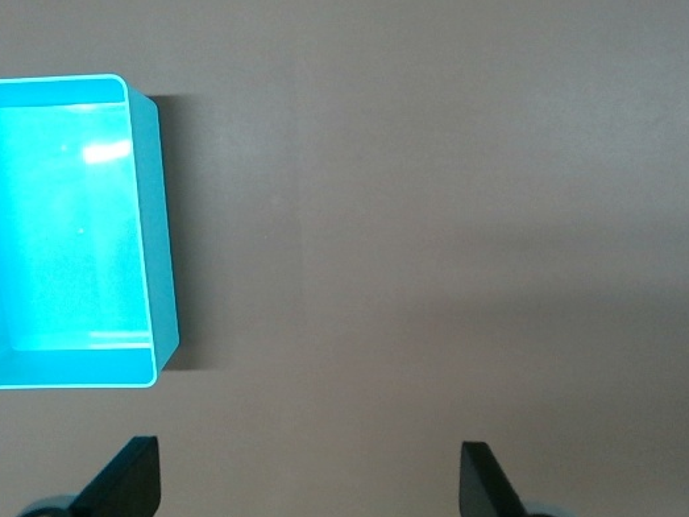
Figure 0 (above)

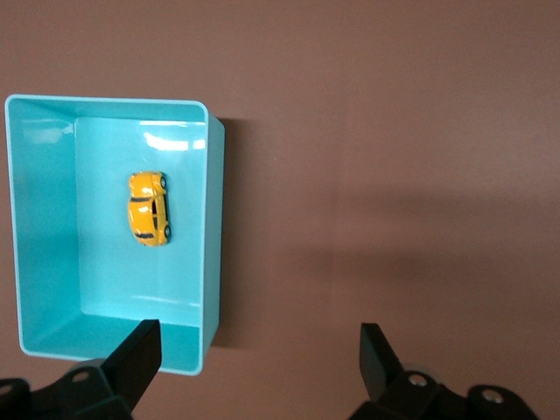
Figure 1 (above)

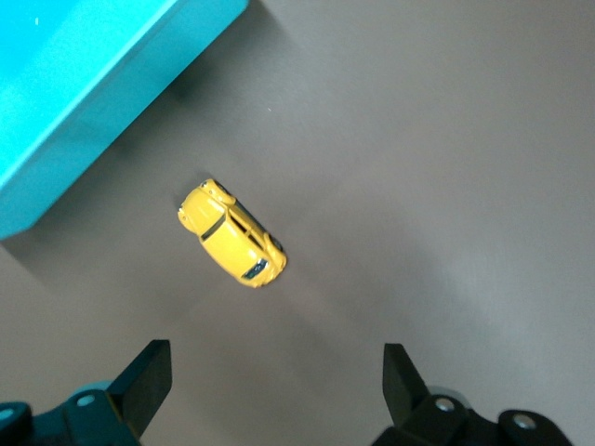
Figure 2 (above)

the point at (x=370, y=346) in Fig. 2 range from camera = 350 mm
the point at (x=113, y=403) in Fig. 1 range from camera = 88 mm
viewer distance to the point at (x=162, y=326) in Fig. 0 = 578 mm
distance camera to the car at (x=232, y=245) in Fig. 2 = 299 mm
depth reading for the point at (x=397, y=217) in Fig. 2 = 321 mm
